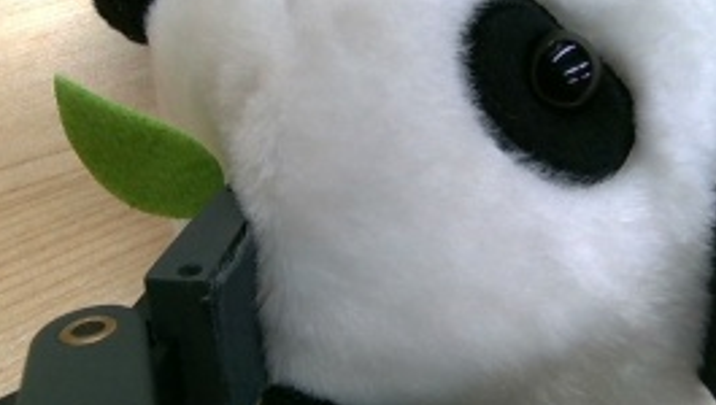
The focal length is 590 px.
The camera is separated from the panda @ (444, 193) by 8.3 centimeters.
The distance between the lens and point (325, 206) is 8.8 centimeters.
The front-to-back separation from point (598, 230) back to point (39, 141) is 7.1 centimeters.
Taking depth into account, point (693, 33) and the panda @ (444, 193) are 4.4 centimeters apart.
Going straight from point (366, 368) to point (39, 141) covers 11.1 centimeters.
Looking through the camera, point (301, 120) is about 8.8 centimeters away.
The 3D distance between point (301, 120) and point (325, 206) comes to 1.3 centimeters.
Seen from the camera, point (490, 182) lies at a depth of 8.3 centimeters.
